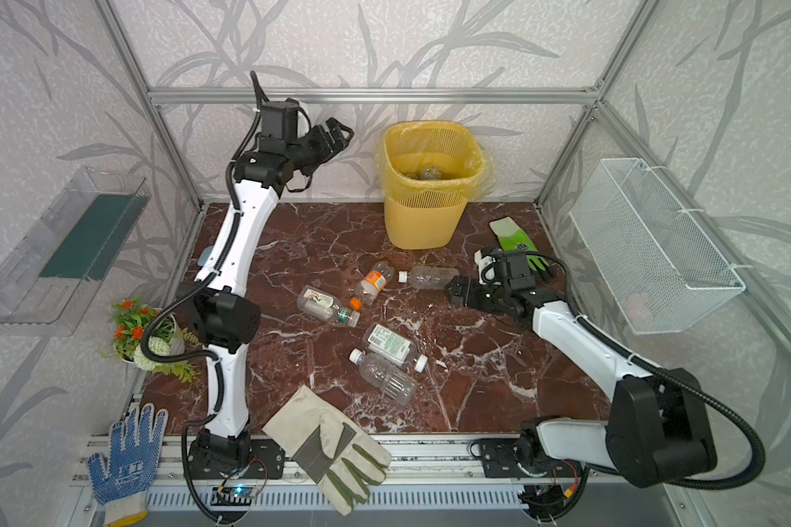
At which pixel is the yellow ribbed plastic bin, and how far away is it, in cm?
(430, 168), 107.8 cm
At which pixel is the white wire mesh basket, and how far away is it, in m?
(661, 271), 0.651 m
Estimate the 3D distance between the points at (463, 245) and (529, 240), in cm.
20.4
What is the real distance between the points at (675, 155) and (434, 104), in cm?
56.0
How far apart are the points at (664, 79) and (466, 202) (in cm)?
49.1
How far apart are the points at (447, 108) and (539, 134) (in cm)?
30.8
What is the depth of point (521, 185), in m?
1.247
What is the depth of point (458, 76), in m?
0.957
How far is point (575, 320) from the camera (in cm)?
56.1
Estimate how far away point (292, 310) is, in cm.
97.8
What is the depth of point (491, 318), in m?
0.965
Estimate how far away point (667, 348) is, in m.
0.790
